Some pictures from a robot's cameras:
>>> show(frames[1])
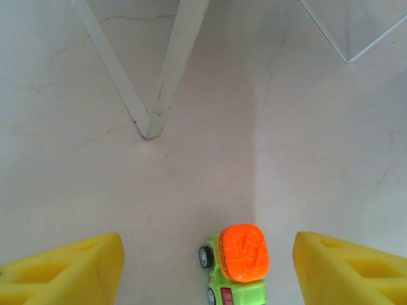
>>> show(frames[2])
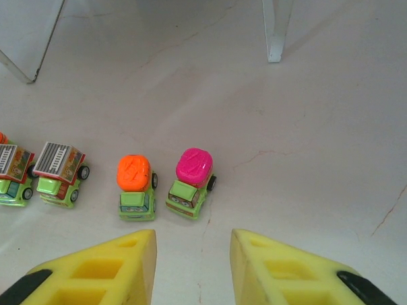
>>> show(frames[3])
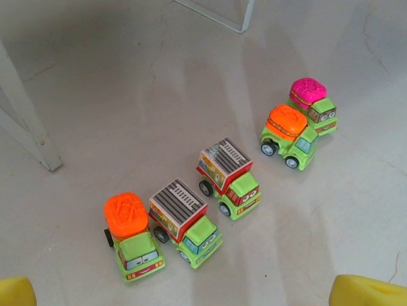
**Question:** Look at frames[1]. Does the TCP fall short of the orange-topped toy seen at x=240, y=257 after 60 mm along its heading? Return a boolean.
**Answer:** False

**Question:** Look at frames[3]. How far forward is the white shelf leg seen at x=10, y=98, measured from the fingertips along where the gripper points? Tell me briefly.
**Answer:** 114 mm in the pointing direction.

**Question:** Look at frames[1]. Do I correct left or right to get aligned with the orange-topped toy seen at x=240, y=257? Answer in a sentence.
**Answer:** I'm going with right.

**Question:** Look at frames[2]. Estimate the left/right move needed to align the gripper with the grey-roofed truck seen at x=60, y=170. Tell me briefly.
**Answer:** Maybe 108 mm left.

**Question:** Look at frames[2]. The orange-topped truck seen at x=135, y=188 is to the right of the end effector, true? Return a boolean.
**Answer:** False

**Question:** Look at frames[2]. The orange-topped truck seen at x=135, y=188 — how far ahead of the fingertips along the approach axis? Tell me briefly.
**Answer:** 99 mm ahead.

